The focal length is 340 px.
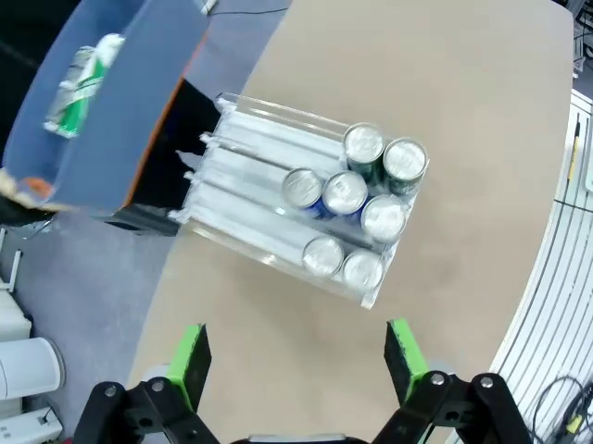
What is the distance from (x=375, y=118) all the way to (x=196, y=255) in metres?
0.396

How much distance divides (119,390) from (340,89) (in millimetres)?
563

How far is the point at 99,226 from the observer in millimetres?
1785

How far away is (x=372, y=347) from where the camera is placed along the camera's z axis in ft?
1.619

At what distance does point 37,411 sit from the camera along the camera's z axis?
1.597 meters

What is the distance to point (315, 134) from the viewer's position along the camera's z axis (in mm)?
551

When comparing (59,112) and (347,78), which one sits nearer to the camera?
(59,112)

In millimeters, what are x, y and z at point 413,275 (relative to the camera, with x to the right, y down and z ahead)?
(179, 79, 490)

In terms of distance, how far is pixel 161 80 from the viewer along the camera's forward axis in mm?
303

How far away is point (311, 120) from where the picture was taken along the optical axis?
55.7 centimetres

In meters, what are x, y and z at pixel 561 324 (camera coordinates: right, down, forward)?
(0.549, 0.209, 0.515)

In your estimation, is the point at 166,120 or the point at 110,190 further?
the point at 166,120

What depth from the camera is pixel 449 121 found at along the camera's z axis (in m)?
0.498

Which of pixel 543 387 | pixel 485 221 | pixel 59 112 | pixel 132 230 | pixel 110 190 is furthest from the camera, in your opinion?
pixel 132 230

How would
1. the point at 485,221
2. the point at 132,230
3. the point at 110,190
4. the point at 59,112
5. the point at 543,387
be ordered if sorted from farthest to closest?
the point at 132,230 > the point at 543,387 > the point at 485,221 > the point at 59,112 > the point at 110,190

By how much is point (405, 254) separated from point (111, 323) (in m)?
1.794

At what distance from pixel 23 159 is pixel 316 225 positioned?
447 millimetres

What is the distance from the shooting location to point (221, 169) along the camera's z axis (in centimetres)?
58.7

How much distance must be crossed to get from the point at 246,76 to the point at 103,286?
1462mm

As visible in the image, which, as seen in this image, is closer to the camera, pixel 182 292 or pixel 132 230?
pixel 182 292

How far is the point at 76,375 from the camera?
1.702 m

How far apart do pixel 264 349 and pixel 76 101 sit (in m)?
0.466

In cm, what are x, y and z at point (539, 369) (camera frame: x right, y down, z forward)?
(50.3, 30.3, 51.5)
